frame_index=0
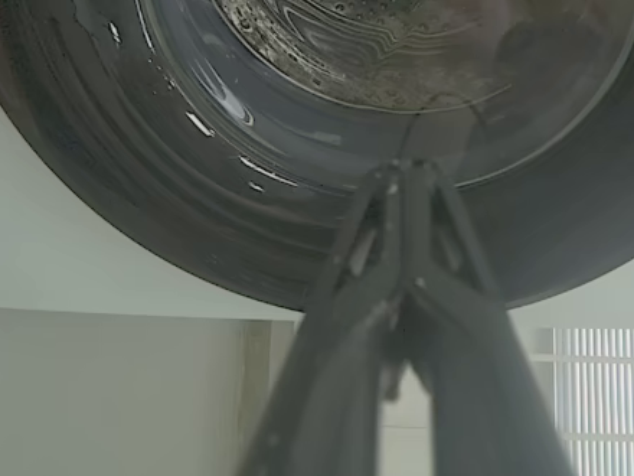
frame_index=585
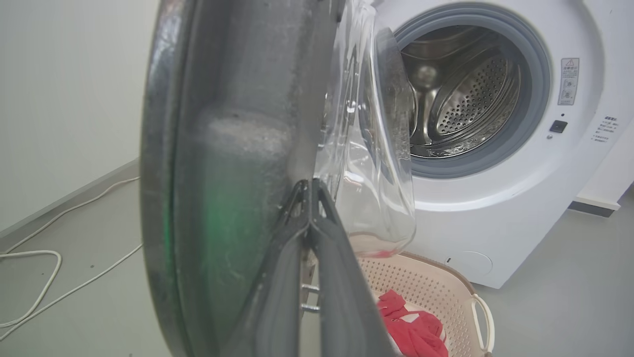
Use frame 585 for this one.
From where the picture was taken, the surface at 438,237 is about 0.62 m away.
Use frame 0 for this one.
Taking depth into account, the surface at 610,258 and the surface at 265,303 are 0.25 m apart.
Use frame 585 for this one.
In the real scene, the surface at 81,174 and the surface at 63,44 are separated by 0.40 m, point to point.
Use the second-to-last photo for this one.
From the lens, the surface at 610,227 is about 0.46 m away.
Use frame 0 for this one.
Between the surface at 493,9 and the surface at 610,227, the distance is 0.17 m.
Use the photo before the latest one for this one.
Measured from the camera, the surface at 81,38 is 0.44 m away.
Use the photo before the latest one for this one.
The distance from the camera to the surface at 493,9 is 0.45 m.
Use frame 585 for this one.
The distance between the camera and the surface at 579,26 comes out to 0.36 m.
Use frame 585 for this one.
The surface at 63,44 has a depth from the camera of 0.63 m.
